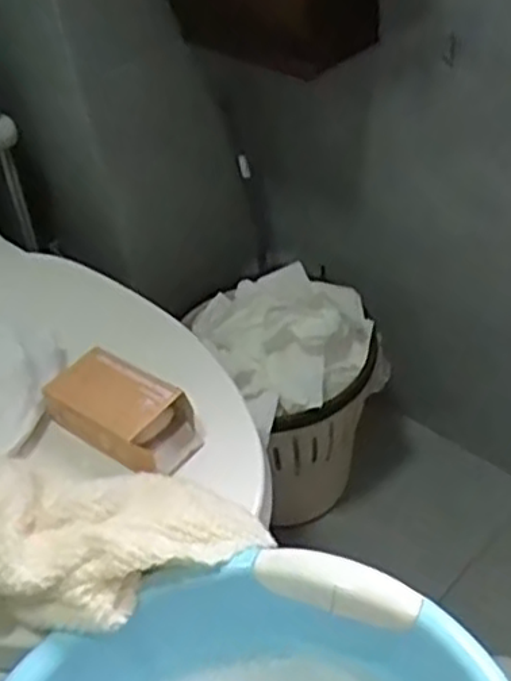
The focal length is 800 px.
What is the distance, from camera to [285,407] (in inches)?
35.12

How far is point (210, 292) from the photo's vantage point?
1057mm

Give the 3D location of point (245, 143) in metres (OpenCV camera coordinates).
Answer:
(-0.012, -0.260, 1.069)

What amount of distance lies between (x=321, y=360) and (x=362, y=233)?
0.692ft

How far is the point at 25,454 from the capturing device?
62.4 centimetres

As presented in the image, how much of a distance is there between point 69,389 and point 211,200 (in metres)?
0.441

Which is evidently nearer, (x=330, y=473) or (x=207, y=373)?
(x=207, y=373)

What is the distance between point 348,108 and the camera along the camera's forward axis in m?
0.925

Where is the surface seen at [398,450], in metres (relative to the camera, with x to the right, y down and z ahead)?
(0.217, 0.167, 1.201)

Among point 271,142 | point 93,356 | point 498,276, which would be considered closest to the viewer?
point 93,356

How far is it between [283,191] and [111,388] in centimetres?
52.8

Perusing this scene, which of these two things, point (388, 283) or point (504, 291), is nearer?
point (504, 291)

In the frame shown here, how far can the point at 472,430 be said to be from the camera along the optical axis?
112.0 centimetres

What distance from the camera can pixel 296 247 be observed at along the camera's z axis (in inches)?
45.52

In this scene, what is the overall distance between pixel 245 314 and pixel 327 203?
19.3 cm

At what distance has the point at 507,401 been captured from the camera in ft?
3.413

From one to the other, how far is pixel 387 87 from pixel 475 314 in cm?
30.0

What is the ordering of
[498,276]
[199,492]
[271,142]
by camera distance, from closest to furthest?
[199,492] → [498,276] → [271,142]

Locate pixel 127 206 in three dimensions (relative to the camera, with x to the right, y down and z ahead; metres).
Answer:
(-0.152, -0.161, 0.977)

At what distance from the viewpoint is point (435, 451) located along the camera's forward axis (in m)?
1.181

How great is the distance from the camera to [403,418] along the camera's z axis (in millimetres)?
1189

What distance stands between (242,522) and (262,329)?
380 millimetres

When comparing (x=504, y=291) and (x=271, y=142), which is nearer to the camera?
(x=504, y=291)
